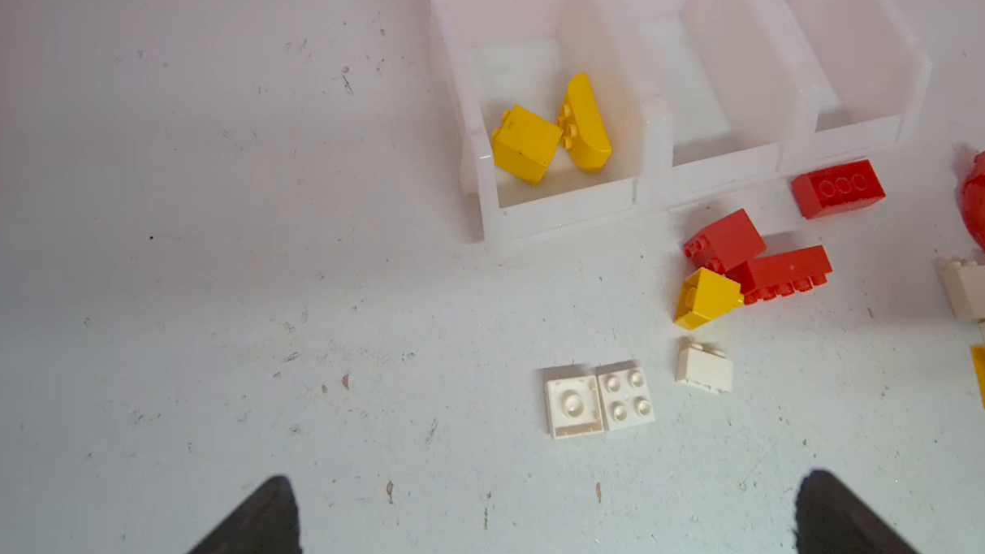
Which way — left or right — should the gripper slide to line up with the end bin near (559, 214)?
Answer: Right.
right or left: where does the yellow slope near (707, 297) have to go to get to the end bin near (559, 214)?
Answer: Left.
Will moving the gripper forward by 60 centimetres overshoot the yellow slope near (707, 297) at the fingertips? (yes/no)
Answer: Yes.
Should the robot move its gripper left or right to line up with the small white block near (705, 366)?
Answer: Right.
Suppose the gripper extends 10 centimetres forward. Do the fingertips end up short of the point level with the end bin near (559, 214)? (yes/no)
Answer: Yes.
